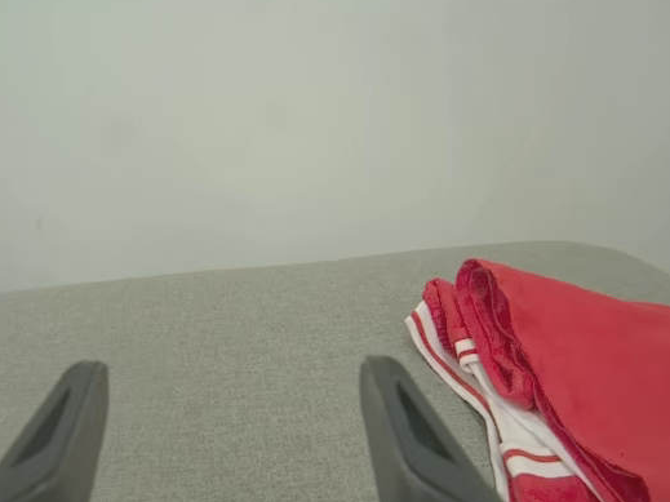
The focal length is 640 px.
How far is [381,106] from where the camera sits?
602 mm

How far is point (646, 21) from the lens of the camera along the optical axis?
2.048 feet

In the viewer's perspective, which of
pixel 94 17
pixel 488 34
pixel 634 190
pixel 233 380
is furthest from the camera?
pixel 634 190

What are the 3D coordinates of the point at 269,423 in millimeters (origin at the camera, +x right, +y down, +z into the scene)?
(-29, 77, 276)

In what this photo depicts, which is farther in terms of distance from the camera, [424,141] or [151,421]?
[424,141]

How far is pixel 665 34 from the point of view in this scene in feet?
2.074

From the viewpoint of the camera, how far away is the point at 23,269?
0.580 m

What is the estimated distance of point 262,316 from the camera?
0.376 metres

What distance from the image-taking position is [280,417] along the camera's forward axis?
0.282 m

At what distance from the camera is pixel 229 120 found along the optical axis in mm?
578

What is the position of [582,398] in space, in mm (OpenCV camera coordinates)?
(100, 60, 262)

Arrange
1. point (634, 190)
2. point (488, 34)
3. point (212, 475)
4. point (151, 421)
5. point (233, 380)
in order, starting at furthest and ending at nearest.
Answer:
point (634, 190), point (488, 34), point (233, 380), point (151, 421), point (212, 475)

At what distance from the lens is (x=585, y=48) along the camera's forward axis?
62.1 centimetres

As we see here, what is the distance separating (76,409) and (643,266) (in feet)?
1.573

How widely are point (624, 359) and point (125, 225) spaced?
447 millimetres

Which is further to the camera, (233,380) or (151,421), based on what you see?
(233,380)

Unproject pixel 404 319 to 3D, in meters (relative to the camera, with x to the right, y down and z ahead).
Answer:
(0.040, 0.040, 0.374)

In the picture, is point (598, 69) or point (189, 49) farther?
point (598, 69)

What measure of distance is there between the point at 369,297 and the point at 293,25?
27.5cm

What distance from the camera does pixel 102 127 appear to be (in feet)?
1.828

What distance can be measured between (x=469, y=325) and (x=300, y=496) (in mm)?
123

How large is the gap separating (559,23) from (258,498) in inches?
20.53

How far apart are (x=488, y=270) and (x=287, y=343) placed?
0.362 feet
